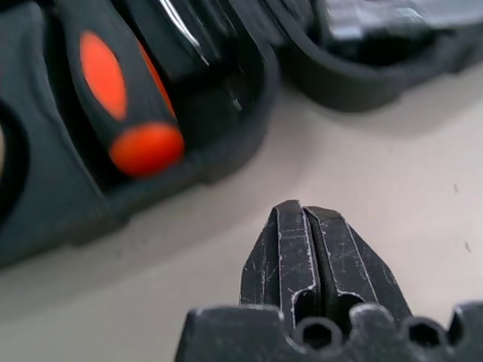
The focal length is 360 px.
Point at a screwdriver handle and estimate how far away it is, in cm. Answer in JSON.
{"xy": [120, 99], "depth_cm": 10.8}
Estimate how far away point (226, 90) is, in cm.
13.5
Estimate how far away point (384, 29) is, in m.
0.130
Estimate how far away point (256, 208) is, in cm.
12.7
